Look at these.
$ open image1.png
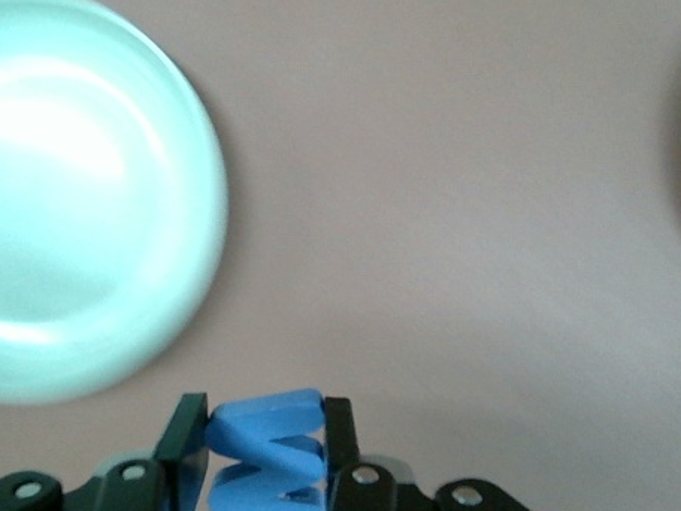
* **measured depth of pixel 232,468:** 6.3 in
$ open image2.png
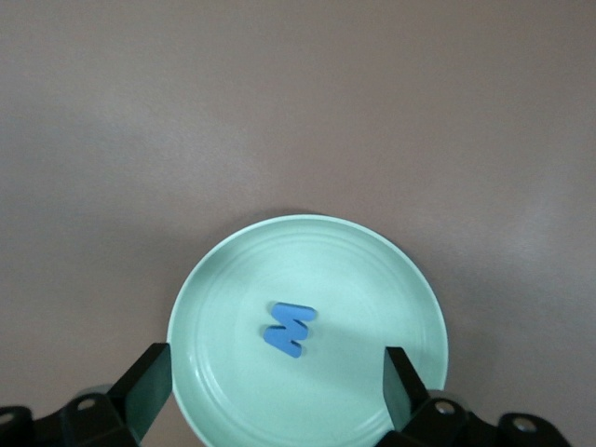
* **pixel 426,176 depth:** 10.7 in
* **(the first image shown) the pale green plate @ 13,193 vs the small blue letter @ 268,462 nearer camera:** the small blue letter
